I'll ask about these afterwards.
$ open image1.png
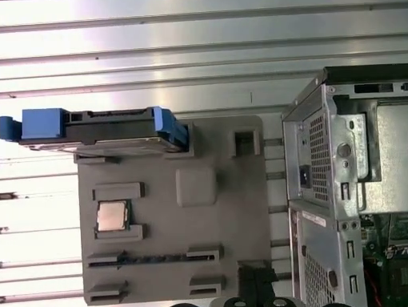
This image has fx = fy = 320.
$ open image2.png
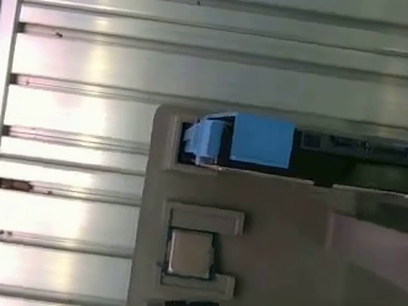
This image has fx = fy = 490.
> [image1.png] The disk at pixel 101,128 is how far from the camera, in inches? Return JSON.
{"answer_in": 8.8}
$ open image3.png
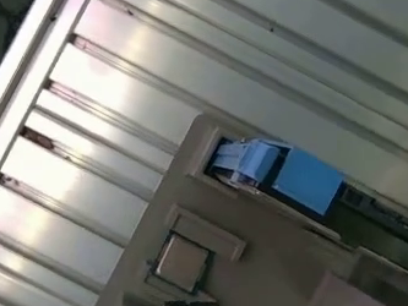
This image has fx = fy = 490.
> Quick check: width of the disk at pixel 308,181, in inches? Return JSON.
{"answer_in": 1.0}
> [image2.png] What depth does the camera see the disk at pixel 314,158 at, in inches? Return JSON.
{"answer_in": 8.5}
